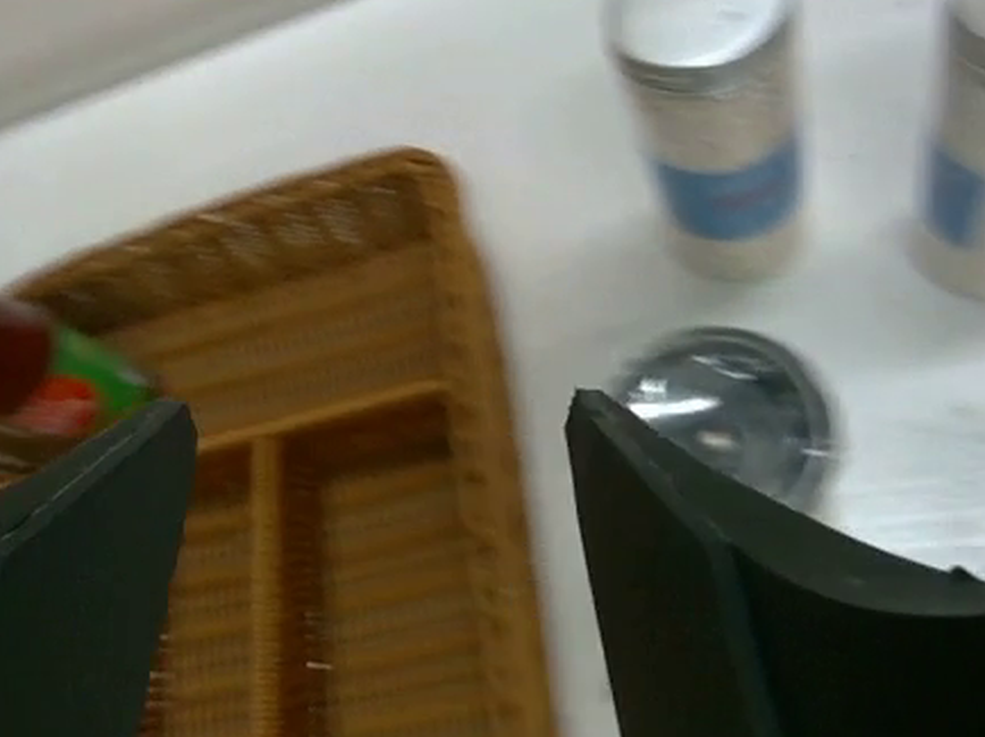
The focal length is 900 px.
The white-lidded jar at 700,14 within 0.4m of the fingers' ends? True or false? true
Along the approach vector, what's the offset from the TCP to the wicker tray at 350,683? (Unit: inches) 1.4
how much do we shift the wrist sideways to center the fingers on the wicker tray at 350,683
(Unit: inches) left by 0.7
